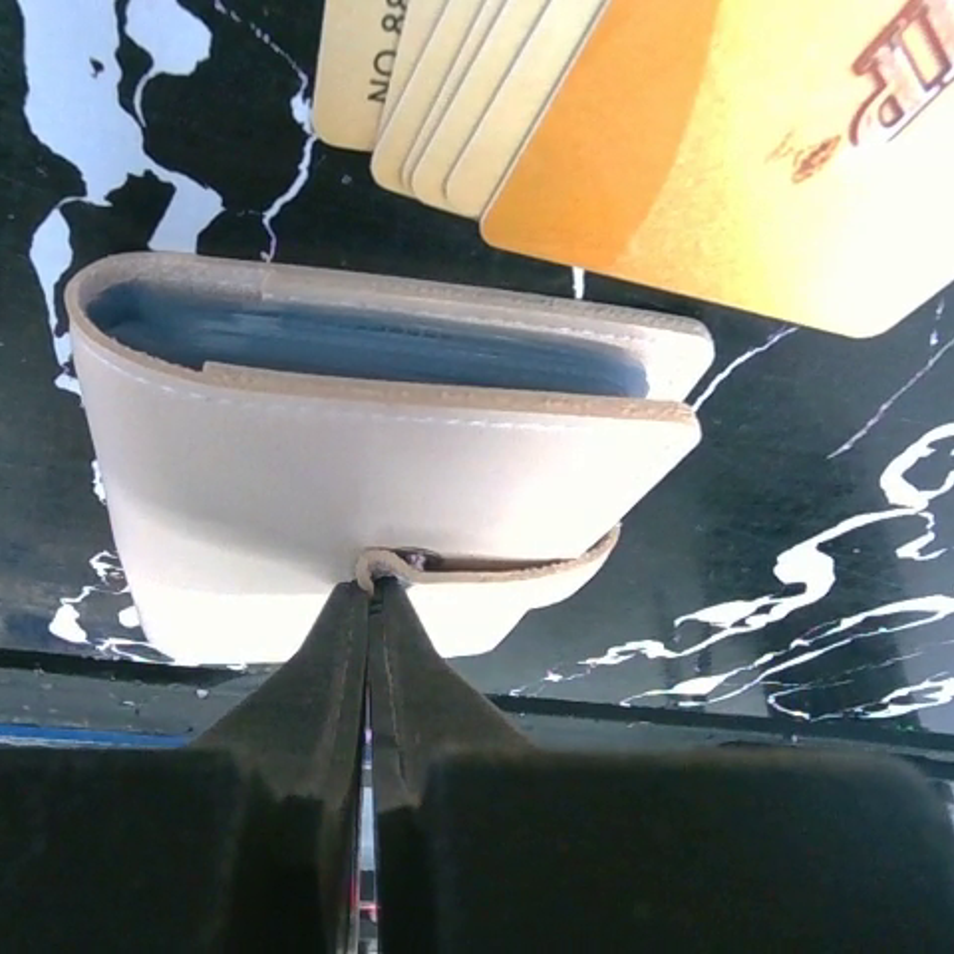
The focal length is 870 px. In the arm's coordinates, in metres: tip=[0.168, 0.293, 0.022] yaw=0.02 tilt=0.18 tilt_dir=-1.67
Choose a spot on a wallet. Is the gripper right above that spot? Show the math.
Wallet: at (362, 428)
Where the gripper would land: (369, 511)
Error right in the image: about 0.000 m
Error up in the image: about 0.049 m
Image right, in the arm's axes = (cos(yaw), sin(yaw)) = (cos(0.02), sin(0.02)) = (1.000, 0.020)
Image up, in the arm's axes = (-sin(yaw), cos(yaw)) = (-0.020, 1.000)
Move = error right * image right + error up * image up = 0.000 * (1.000, 0.020) + 0.049 * (-0.020, 1.000) = (-0.001, 0.049) m
New position = tip + move = (0.168, 0.293) + (-0.001, 0.049) = (0.167, 0.342) m
Distance to move = sqrt((-0.001)^2 + 0.049^2) = 0.049 m
Lined up (within 0.02 m)? 0.049 >= 0.02, so no
